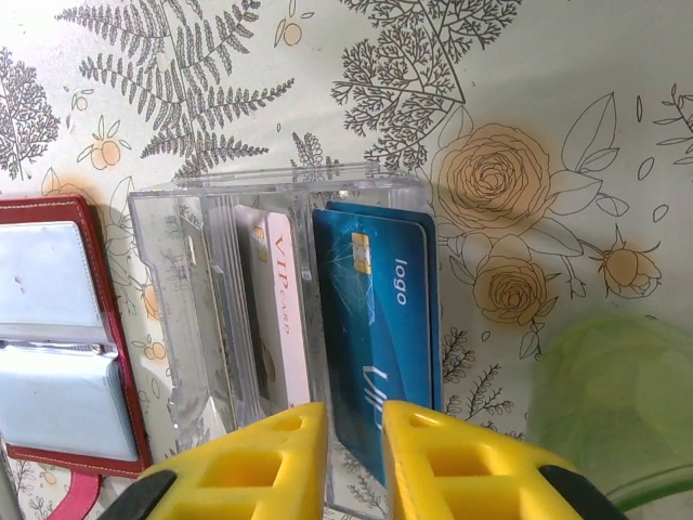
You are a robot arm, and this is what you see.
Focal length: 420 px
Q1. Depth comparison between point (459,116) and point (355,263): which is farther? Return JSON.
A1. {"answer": "point (459,116)"}

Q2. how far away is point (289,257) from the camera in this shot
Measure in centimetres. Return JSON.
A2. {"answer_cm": 11.6}

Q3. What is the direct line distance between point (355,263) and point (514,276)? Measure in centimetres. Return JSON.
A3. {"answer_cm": 7.2}

